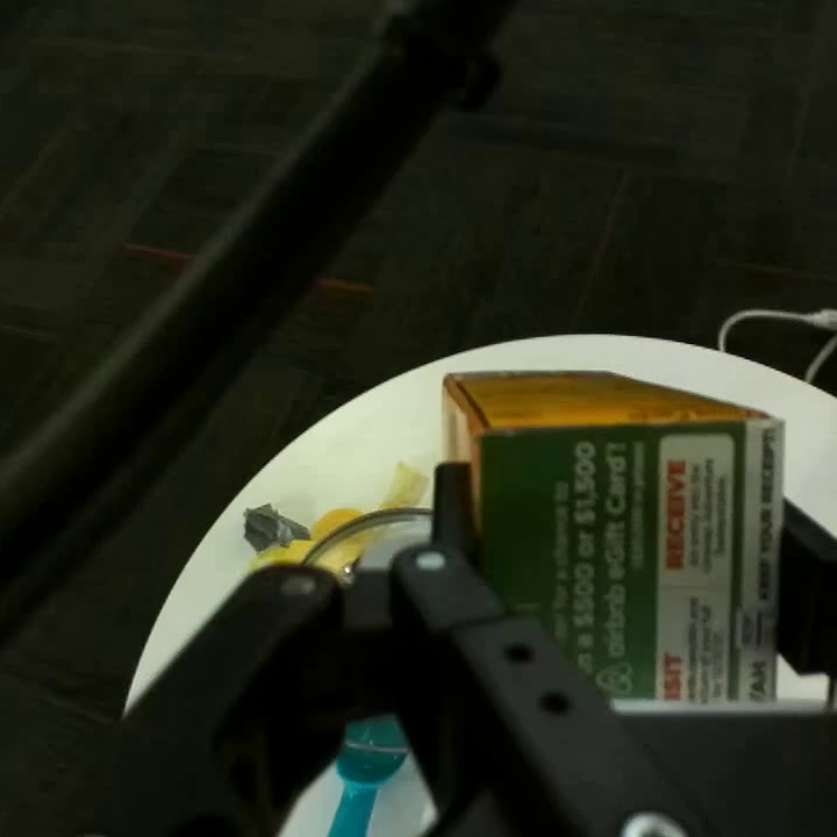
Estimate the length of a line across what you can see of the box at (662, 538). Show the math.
Actual size ≈ 4.8 cm
Edges: (481, 538), (779, 538)
Size in the image = 779 − 481 = 298 px
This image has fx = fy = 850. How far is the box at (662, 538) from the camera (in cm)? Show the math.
Distance from the camera = focal length × actual size / size in the image = 850 × 4.8 / 298 = 13.7 cm
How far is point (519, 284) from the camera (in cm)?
165.1
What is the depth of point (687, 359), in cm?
63.8
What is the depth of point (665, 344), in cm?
64.9
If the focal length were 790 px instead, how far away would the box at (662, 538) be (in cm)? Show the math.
Distance from the camera = focal length × actual size / size in the image = 790 × 4.8 / 298 = 12.7 cm
